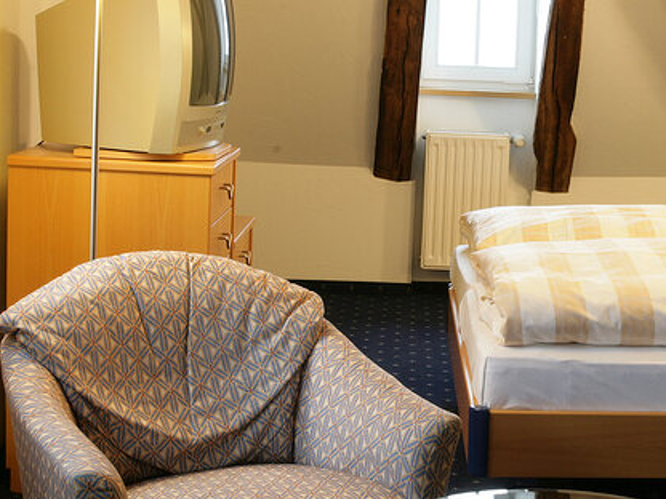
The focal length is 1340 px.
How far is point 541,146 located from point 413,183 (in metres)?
0.61

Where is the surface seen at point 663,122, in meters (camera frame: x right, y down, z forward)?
(1.45, -0.56, 5.73)

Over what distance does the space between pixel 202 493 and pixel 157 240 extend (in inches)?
45.5

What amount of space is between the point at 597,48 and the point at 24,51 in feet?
8.37

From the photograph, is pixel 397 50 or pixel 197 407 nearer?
pixel 197 407

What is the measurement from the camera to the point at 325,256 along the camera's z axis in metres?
6.01

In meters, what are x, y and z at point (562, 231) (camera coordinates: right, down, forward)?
(0.70, -0.05, 4.01)

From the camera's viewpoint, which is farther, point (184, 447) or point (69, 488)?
point (184, 447)

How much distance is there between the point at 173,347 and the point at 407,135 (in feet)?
10.2

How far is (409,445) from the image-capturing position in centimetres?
245

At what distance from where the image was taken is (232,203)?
3995 millimetres

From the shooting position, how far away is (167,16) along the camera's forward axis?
11.4ft

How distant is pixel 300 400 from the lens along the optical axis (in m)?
2.76

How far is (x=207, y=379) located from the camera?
2.77m

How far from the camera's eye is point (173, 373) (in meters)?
2.74

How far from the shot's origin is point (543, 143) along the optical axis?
5660 millimetres

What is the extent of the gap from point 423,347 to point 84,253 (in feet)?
5.96

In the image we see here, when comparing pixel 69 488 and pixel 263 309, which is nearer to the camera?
pixel 69 488

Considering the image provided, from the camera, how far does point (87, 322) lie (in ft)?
8.65

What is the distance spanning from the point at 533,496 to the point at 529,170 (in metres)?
3.61

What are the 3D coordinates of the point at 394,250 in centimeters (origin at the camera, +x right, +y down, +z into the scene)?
(28, 0, 598)

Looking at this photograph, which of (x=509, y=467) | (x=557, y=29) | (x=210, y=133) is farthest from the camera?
(x=557, y=29)

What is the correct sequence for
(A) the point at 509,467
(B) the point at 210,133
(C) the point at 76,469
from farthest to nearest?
(B) the point at 210,133 → (A) the point at 509,467 → (C) the point at 76,469
